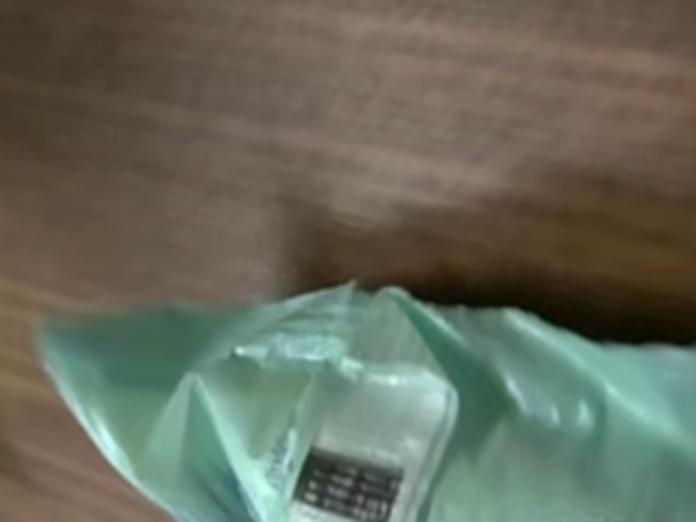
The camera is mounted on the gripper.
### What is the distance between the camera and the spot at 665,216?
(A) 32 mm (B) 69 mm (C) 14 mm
B

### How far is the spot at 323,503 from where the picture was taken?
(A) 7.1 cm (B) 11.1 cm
A

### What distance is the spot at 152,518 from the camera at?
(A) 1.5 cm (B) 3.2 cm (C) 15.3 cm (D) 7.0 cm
C

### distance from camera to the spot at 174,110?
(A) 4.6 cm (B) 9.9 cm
B

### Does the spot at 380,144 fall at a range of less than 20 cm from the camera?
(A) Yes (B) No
A

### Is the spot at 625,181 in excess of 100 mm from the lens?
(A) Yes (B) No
B

